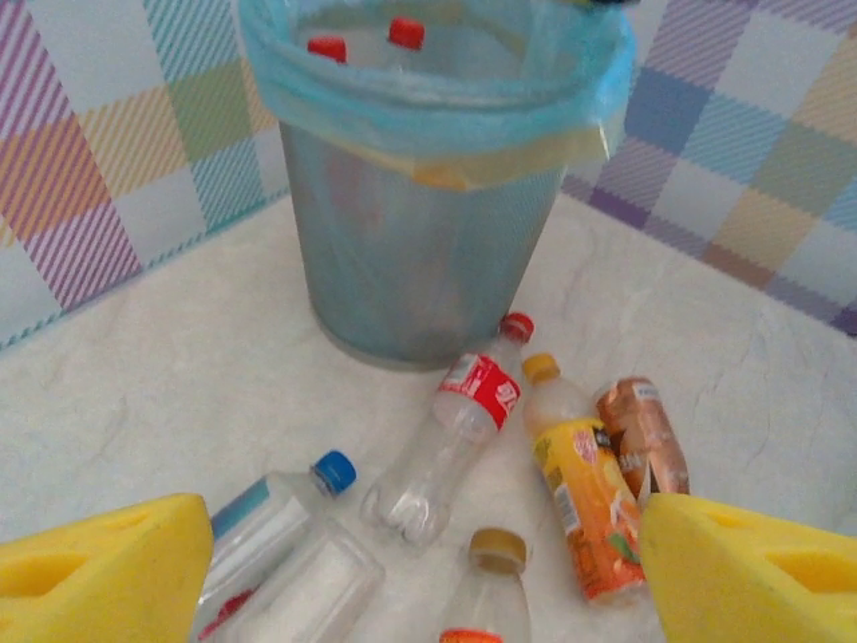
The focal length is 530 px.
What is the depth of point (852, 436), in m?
0.505
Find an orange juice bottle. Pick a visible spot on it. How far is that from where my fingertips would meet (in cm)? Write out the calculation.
Where the fingertips would meet: at (425, 522), depth ≈ 9.3 cm
Orange juice bottle: at (593, 498), depth ≈ 37.6 cm
Ahead = object depth − fingertip depth = 37.6 − 9.3 = 28.3 cm
Right of the fingertips ≈ 12.4 cm
Down from the fingertips ≈ 9.1 cm
Straight-line distance = √(ahead² + right² + down²) = √(28.3² + 12.4² + 9.1²) = 32.2 cm
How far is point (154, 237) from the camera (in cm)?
57.4
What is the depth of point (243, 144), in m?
0.604
